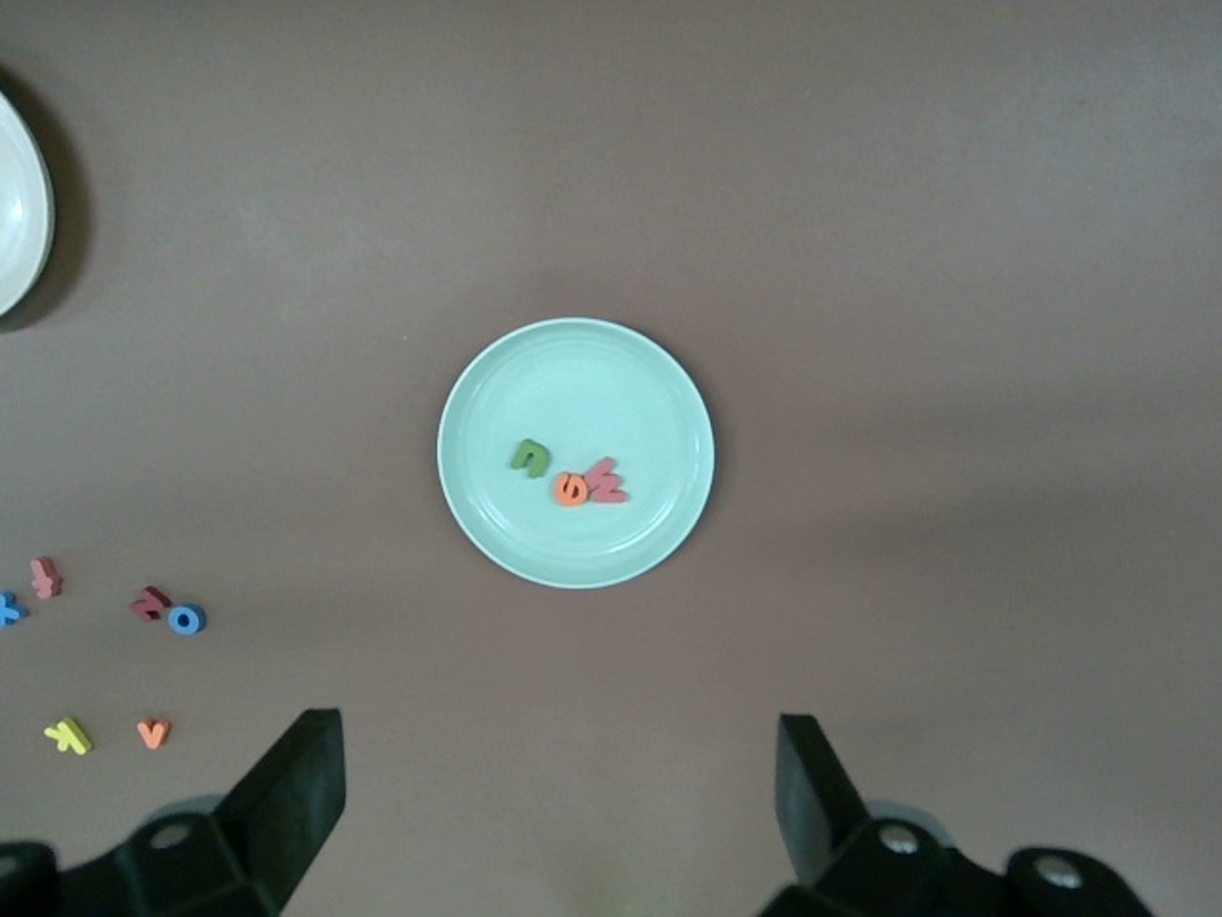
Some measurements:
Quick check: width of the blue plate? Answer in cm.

19.9

